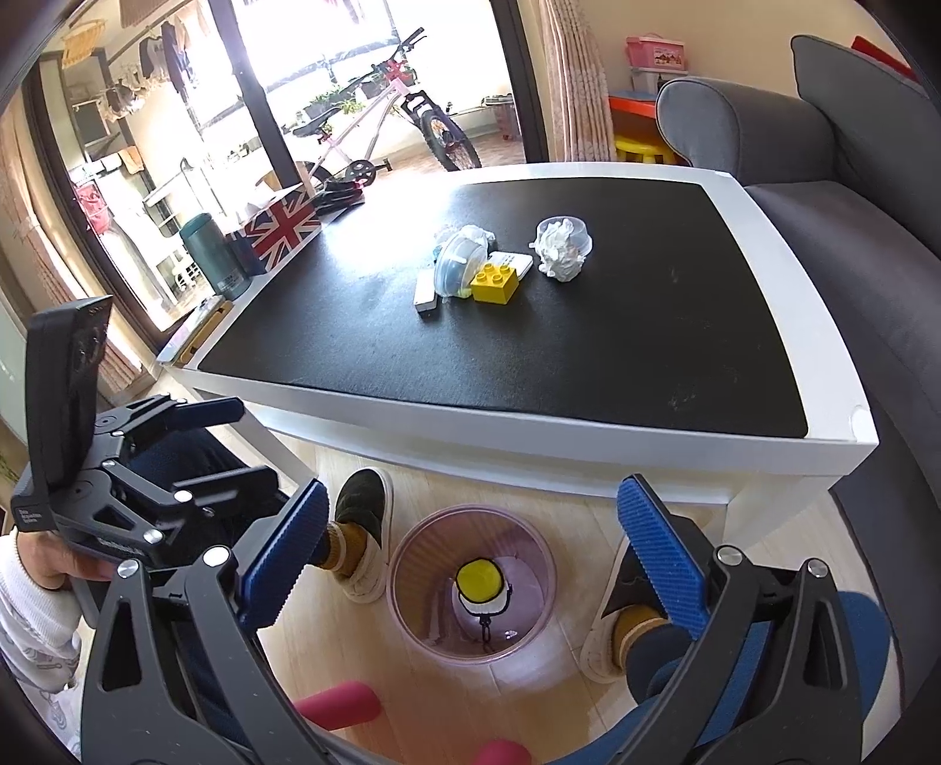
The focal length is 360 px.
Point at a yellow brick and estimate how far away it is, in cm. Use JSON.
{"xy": [494, 285], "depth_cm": 29.8}
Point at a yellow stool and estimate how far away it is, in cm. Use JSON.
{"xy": [628, 147], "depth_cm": 110.3}
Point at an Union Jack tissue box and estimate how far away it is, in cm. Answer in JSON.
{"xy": [279, 229], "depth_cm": 52.6}
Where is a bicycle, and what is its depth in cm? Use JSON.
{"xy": [446, 139], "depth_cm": 155.5}
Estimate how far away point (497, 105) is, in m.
2.017
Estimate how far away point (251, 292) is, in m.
0.497
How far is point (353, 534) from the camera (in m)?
0.551
